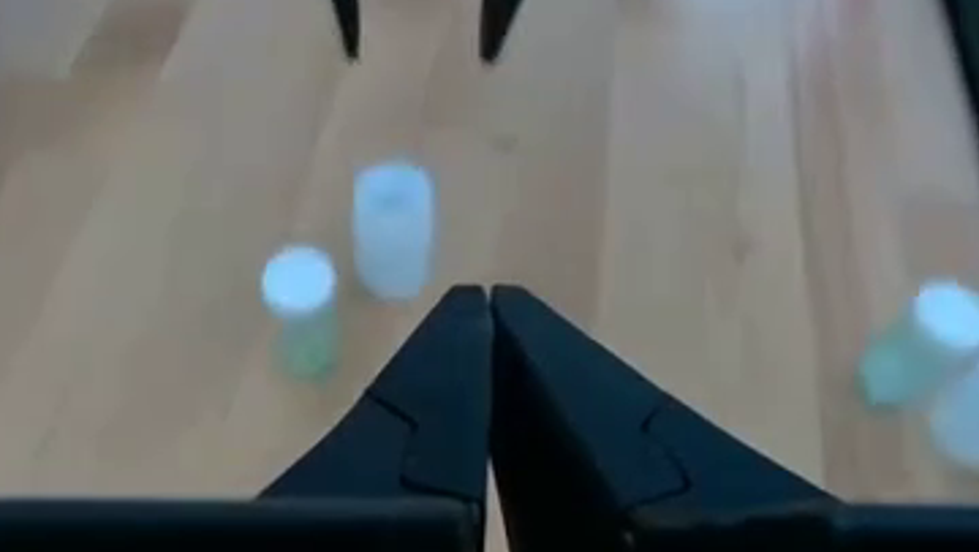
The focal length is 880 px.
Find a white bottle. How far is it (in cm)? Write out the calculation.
Location: (392, 186)
Endpoints: (354, 231), (433, 231)
Apparent size = 433 - 354 = 79 px
Physical size ~ 3.2 cm
Distance from the camera = focal length * physical size / apparent size = 880 * 3.2 / 79 = 35.6 cm
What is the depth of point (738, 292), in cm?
39.5
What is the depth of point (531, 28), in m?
0.495
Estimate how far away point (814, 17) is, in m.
0.508
